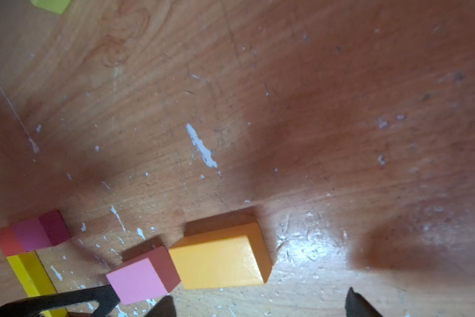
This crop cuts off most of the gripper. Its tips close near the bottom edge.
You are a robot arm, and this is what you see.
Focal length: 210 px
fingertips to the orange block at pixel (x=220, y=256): 3.8 cm
